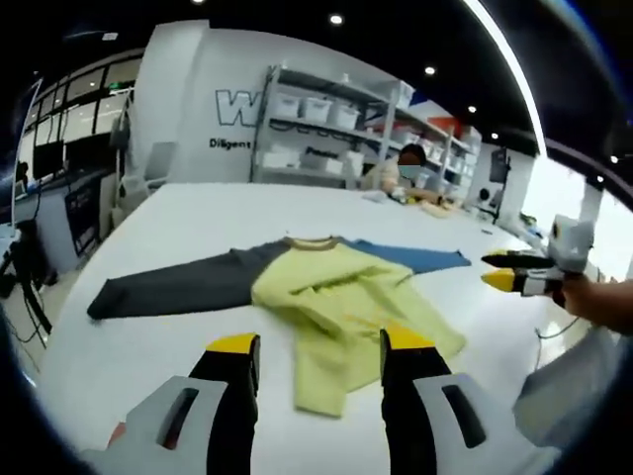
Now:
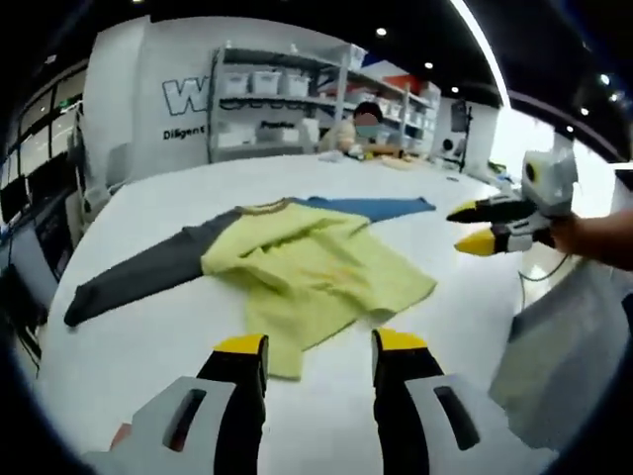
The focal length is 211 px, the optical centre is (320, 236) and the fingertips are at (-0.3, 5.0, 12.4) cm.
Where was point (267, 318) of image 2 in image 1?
[318, 359]
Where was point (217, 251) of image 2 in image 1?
[267, 283]
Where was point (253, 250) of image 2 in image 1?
[304, 289]
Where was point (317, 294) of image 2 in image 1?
[363, 340]
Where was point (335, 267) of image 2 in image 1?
[381, 317]
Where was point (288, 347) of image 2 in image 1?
[333, 388]
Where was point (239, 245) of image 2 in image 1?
[290, 281]
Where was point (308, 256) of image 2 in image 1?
[357, 303]
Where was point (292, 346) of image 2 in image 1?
[337, 388]
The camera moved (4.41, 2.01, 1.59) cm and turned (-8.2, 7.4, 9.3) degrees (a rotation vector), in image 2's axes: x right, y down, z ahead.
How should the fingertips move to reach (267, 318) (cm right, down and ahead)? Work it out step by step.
Match in image 1: (318, 359)
Lens distortion: too large to triangulate
Depth ≈ 20.0 cm
Right of the camera ≈ -5.5 cm
Down from the camera ≈ 8.3 cm
Offset = (right, down, depth) - fingertips = (-5.5, 8.3, 20.0) - (-0.3, 5.0, 12.4) = (-5.2, 3.3, 7.6) cm
If I closed now, would that point be between the fingertips? no
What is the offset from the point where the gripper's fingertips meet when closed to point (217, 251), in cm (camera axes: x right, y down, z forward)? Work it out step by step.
Match in image 1: (267, 283)
Lens distortion: too large to triangulate
Depth ≈ 28.9 cm
Right of the camera ≈ -15.6 cm
Down from the camera ≈ 2.3 cm
Offset = (right, down, depth) - fingertips = (-15.6, 2.3, 28.9) - (-0.3, 5.0, 12.4) = (-15.3, -2.7, 16.5) cm
If I closed now, would that point be between the fingertips? no
